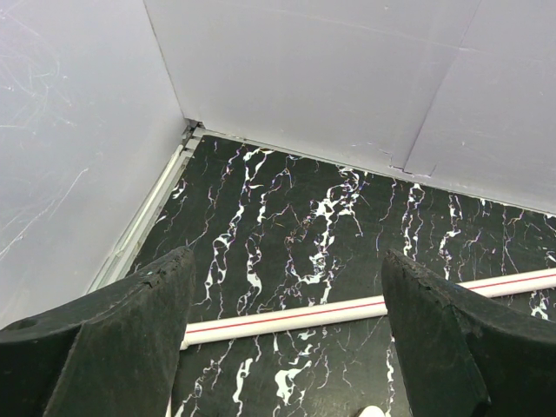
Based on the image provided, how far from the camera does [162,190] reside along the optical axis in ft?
2.011

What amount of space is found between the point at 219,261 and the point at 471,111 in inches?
15.61

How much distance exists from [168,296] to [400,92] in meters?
0.459

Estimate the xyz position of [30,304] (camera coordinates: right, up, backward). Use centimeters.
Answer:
(-30.1, -11.7, -46.4)

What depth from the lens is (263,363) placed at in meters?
0.464

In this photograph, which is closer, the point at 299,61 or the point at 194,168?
the point at 299,61

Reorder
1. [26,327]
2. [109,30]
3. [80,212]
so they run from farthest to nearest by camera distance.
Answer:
[80,212], [109,30], [26,327]

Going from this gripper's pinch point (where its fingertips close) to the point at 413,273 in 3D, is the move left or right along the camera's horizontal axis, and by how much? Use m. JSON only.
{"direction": "right", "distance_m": 0.037}

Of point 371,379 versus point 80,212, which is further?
point 80,212

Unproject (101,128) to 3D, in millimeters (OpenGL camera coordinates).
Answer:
(-231, 105, -500)

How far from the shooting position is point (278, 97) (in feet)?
1.876

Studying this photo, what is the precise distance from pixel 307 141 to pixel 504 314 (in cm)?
56.3

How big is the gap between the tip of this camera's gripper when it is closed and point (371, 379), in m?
0.371

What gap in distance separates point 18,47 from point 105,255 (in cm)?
31.5

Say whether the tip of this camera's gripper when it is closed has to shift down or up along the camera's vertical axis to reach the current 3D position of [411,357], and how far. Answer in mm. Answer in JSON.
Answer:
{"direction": "down", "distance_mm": 26}

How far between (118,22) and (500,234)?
604 mm

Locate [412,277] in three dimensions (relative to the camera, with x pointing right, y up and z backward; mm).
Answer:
(40, -21, -111)

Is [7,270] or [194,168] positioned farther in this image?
[194,168]

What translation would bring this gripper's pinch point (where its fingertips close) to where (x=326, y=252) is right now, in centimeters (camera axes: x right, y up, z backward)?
(6.7, -4.4, -39.1)

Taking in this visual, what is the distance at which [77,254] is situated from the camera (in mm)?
524

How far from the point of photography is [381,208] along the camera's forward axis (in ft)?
1.895

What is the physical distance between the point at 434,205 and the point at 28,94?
0.544 m

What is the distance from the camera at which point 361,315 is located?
476 mm

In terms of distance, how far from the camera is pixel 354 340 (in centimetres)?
47.3

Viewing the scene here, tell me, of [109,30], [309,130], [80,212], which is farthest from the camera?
[309,130]

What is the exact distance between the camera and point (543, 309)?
0.484m

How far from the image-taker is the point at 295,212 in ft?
1.893
